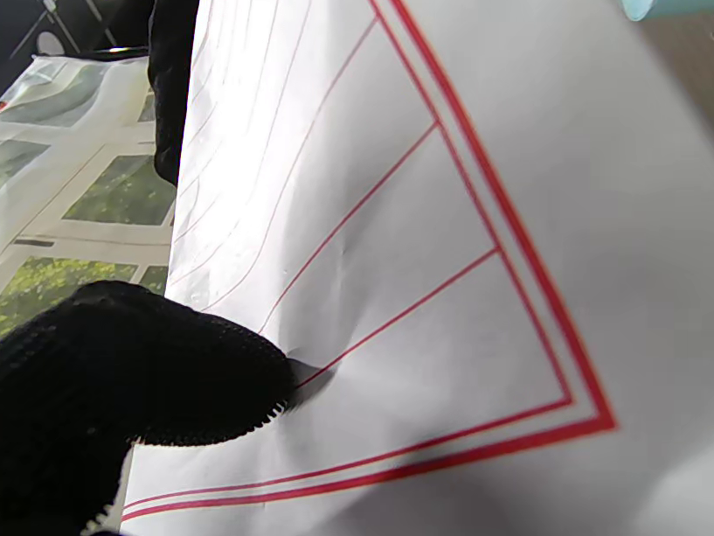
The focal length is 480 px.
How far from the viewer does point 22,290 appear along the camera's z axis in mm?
604

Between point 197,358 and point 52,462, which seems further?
point 197,358

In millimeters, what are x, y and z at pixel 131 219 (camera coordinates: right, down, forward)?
(-330, -70, 686)

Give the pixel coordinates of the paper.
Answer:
[479, 229]

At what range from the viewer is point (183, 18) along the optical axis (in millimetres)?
200

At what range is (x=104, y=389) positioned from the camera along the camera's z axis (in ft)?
0.20

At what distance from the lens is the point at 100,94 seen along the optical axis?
3.222ft

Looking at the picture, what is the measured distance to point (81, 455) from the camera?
5.8 cm

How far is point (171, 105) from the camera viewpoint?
0.21 m

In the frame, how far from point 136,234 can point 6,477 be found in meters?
0.67

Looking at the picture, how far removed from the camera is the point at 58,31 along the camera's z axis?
9.068 ft

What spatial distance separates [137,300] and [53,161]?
36.18 inches

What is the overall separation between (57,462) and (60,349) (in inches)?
0.57

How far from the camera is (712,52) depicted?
0.38m

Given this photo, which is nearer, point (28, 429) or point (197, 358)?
point (28, 429)

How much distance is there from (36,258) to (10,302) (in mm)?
78

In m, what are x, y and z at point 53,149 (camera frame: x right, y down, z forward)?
(-0.552, -0.216, 0.848)
